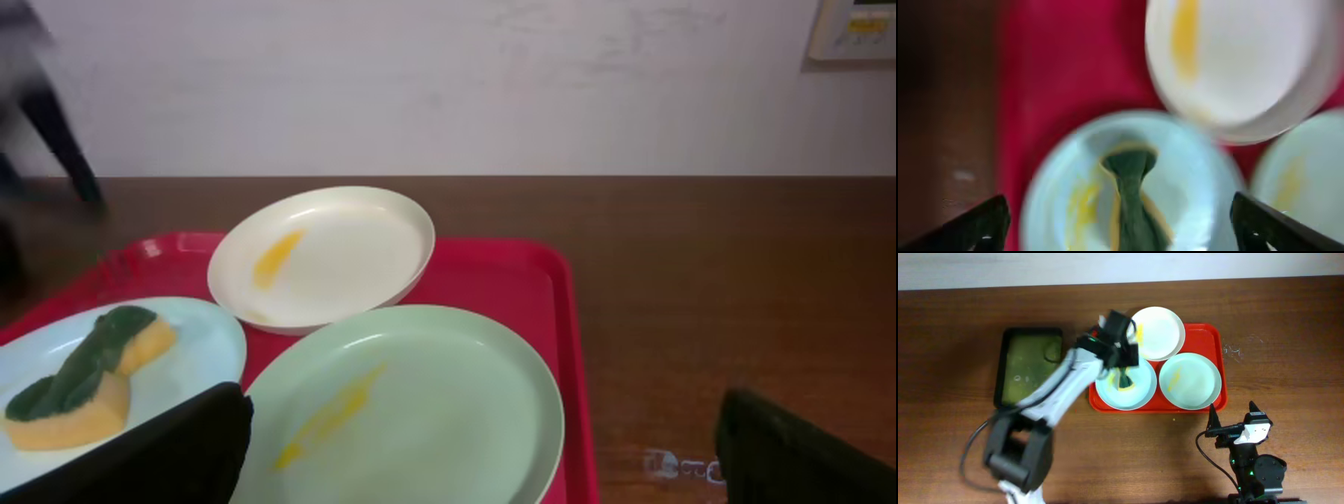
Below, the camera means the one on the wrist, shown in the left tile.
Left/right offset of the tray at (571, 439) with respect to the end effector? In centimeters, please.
5.1 centimeters right
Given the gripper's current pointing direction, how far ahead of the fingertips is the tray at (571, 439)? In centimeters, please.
approx. 13.0 centimeters
